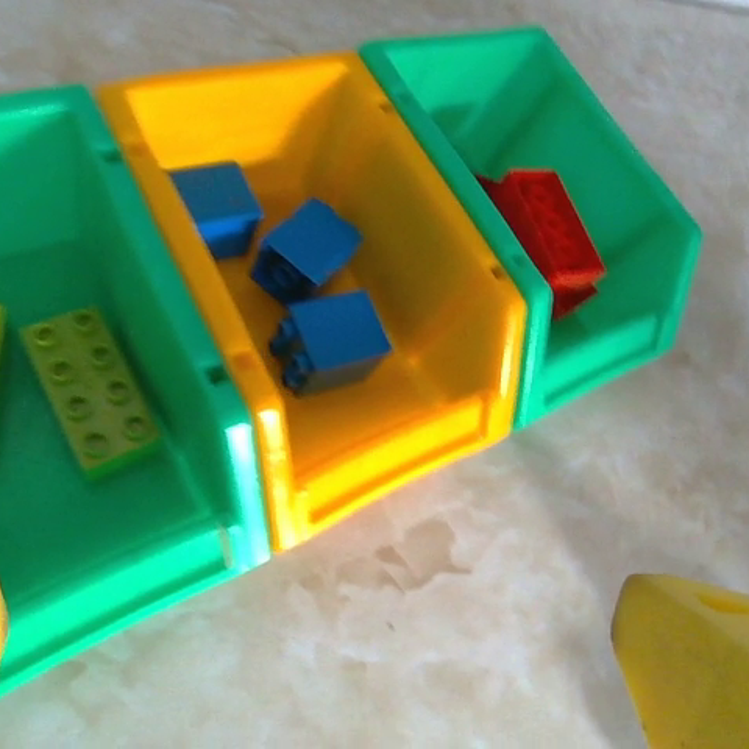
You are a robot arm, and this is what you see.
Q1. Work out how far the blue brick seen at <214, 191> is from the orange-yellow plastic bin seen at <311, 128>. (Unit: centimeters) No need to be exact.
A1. 6 cm.

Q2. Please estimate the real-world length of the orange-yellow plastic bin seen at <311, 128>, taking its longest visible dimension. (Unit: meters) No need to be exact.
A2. 0.18 m.

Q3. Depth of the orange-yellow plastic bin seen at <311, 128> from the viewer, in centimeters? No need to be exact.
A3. 29 cm.

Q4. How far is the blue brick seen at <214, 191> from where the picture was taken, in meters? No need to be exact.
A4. 0.27 m.

